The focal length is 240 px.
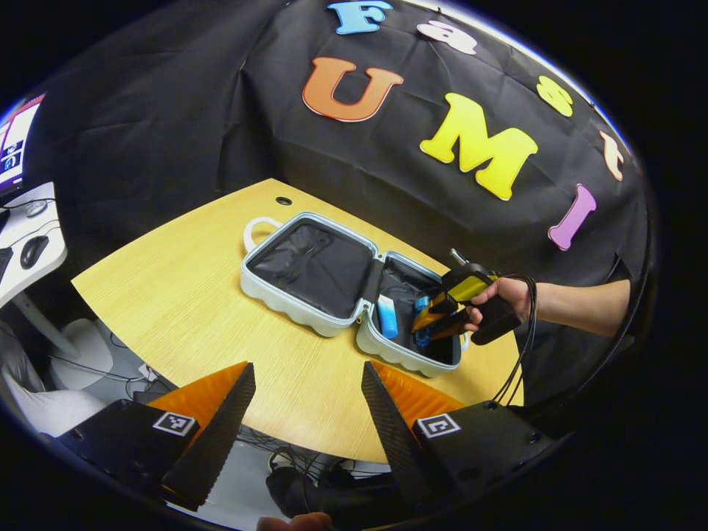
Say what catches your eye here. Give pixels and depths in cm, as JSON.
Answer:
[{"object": "wooden table", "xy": [177, 296], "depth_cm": 30.4}]

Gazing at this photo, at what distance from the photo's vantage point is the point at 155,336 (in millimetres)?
237

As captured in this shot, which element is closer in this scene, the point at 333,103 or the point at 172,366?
the point at 172,366

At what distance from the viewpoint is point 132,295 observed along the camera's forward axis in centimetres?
25.2

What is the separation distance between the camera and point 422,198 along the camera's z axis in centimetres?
71.8

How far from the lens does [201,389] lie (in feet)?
0.28

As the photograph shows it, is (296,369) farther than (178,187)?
No

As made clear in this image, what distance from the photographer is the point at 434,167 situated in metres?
0.65

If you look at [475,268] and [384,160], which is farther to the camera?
[384,160]

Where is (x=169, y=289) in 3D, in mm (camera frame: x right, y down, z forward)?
(-310, 47, 303)

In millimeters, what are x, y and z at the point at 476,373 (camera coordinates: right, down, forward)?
(333, 310, 488)

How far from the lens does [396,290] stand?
56.0 cm

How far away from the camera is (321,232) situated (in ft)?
1.88

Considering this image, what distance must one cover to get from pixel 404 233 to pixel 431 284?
0.915ft

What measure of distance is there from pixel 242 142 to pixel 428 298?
2.801 ft

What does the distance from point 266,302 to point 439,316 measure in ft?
1.07

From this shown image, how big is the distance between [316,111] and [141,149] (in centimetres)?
61.8

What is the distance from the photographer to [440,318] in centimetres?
43.0
